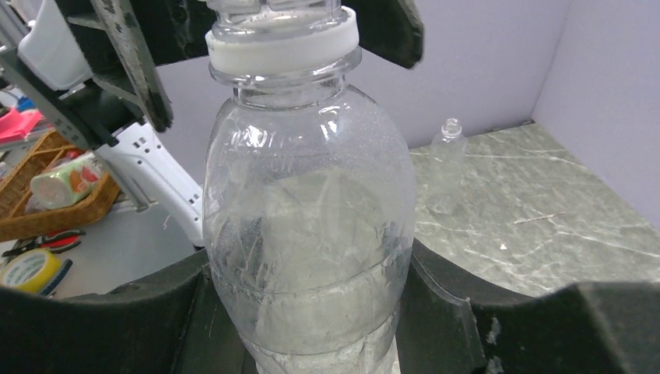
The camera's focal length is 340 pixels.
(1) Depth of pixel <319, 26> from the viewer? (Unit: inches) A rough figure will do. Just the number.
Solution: 3
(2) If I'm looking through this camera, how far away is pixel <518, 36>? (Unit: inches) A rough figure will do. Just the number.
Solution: 29
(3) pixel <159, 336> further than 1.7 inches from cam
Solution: Yes
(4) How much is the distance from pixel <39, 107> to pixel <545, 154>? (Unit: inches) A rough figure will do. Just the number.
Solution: 36
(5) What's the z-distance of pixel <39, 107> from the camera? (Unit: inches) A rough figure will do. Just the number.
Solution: 15
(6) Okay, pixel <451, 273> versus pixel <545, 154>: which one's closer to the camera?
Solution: pixel <451, 273>
